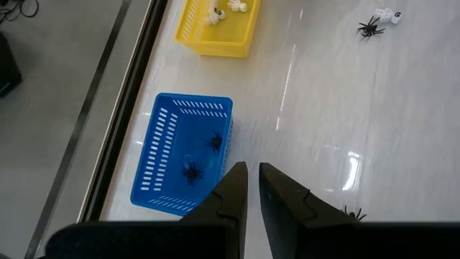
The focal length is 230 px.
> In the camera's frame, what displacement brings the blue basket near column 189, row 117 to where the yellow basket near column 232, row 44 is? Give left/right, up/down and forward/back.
0.067 m right, then 0.099 m up, then 0.044 m back
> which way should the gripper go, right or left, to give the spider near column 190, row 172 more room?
Right
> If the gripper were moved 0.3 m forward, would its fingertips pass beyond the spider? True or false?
True
